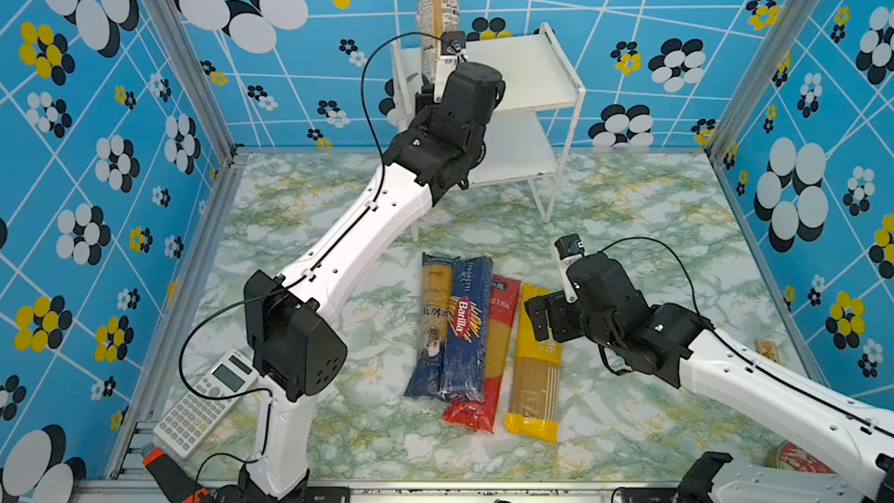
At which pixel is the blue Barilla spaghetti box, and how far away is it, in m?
(471, 280), 0.951 m
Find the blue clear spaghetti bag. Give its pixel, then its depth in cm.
(426, 380), 84.9 cm
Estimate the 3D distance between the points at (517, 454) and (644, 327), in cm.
35.6
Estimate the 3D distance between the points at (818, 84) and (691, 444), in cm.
67.8
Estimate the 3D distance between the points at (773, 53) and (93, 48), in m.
1.232
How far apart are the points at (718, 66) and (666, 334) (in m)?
0.738
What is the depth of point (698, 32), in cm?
101.6
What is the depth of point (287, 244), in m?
1.063
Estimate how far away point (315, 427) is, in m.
0.838
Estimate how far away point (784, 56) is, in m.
1.016
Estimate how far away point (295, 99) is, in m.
1.155
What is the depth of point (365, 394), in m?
0.870
